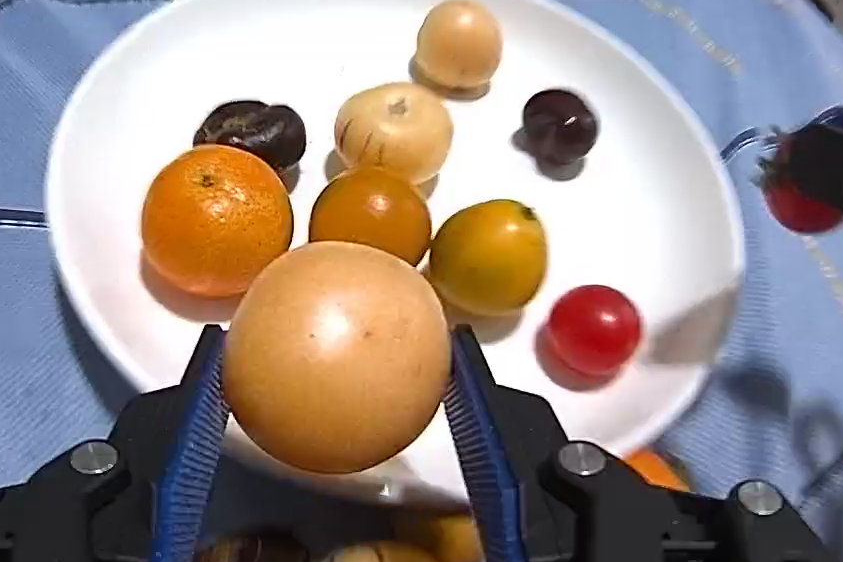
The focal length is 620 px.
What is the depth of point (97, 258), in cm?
17.7
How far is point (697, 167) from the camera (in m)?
0.221
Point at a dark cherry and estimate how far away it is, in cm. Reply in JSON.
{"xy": [557, 121], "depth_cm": 23.3}
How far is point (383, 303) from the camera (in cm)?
10.2
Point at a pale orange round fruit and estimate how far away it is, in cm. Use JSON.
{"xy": [219, 215], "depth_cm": 17.1}
